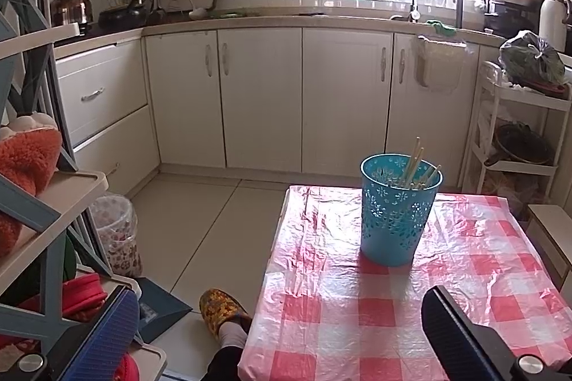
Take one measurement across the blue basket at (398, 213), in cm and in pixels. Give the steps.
Real size ≈ 19.2 cm
Edges: (368, 258), (408, 156)
Size in pixels = √((408 - 368)² + (258 - 156)²) = 110 px
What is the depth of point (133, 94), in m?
1.47
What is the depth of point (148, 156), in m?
1.65
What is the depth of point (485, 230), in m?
0.64
